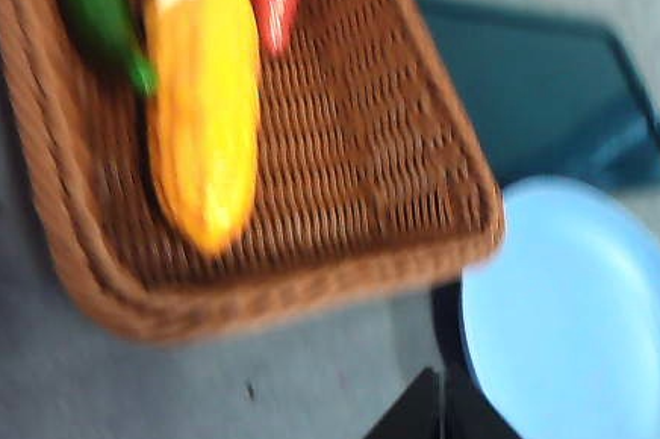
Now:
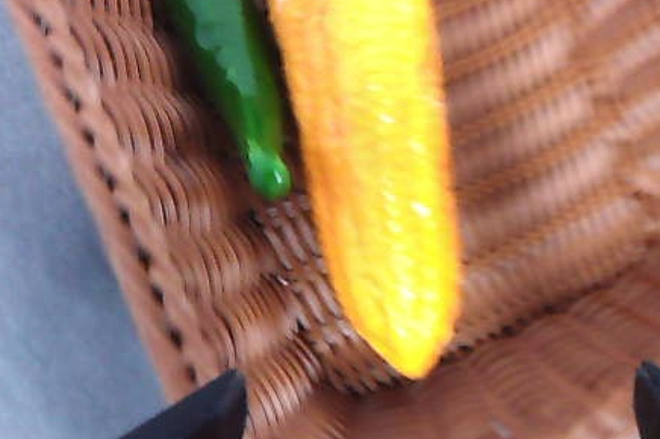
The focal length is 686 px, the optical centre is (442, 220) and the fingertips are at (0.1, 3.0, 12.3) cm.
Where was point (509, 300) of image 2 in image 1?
[276, 244]
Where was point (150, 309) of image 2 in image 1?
[38, 127]
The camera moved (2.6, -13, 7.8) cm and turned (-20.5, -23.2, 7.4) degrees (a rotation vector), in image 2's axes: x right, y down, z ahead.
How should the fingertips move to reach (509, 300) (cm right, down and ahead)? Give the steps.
Same point in image 1: (276, 244)
Lens distortion: small
Without the rotation = (276, 244) rotated by (20.5, 23.2, -7.4) degrees = (547, -7)
Shift in y = -7 − 300 = -307 px
Pixels from centre = -7 − 220 = -227 px
Depth = (focal length × move down − pixels from centre × move ahead) ÷ shift = (686 × (-13) − (-227) × 7.8) ÷ (-307) = (-8918 − (-1770.6)) ÷ (-307) = -7147.4 ÷ (-307) = 23.3 cm
Right of the camera = (x − centre x) × depth ÷ focal length = (509 − 442) × 23.3 ÷ 686 = 2.3 cm
Down from the camera = (y − centre y) × depth ÷ focal length = (300 − 220) × 23.3 ÷ 686 = 2.7 cm
Offset = (right, down, depth) − fingertips = (2.3, 2.7, 23.3) − (0.1, 3.0, 12.3) = (2.2, -0.3, 11.0) cm
Would the fingertips close on that exact spot? no
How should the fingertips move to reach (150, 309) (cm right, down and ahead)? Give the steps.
Same point in image 1: (38, 127)
Lens distortion: small
Without the rotation = (38, 127) rotated by (20.5, 23.2, -7.4) degrees = (311, -80)
Shift in y = -80 − 309 = -389 px
Pixels from centre = -80 − 220 = -300 px
Depth = (focal length × move down − pixels from centre × move ahead) ÷ shift = (686 × (-13) − (-300) × 7.8) ÷ (-389) = (-8918 − (-2340)) ÷ (-389) = -6578 ÷ (-389) = 16.9 cm
Right of the camera = (x − centre x) × depth ÷ focal length = (150 − 442) × 16.9 ÷ 686 = -7.2 cm
Down from the camera = (y − centre y) × depth ÷ focal length = (309 − 220) × 16.9 ÷ 686 = 2.2 cm
Offset = (right, down, depth) − fingertips = (-7.2, 2.2, 16.9) − (0.1, 3.0, 12.3) = (-7.3, -0.8, 4.6) cm
Would the fingertips close on that exact spot? no
